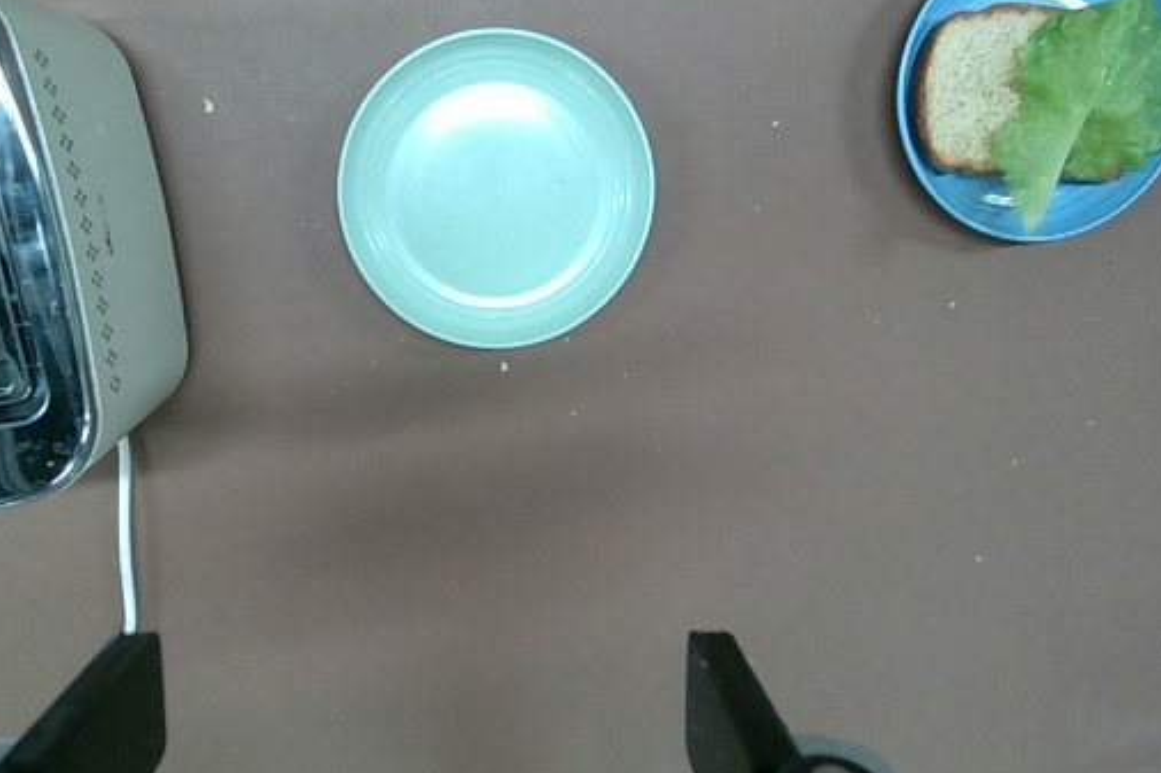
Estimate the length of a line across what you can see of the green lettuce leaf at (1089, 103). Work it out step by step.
True size ≈ 10.8 cm
Edge pixels: (1042, 26), (1129, 169)
Size in pixels = sqrt((1129 - 1042)^2 + (169 - 26)^2) = 167 px
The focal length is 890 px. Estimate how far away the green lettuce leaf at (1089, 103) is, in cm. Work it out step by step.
Distance = focal length * true size / size in pixels = 890 * 10.8 / 167 = 57.6 cm
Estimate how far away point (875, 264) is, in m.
0.602
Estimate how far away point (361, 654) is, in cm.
62.9
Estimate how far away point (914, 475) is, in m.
0.629
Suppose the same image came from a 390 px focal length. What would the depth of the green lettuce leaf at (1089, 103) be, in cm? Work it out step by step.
Distance = focal length * true size / size in pixels = 390 * 10.8 / 167 = 25.2 cm
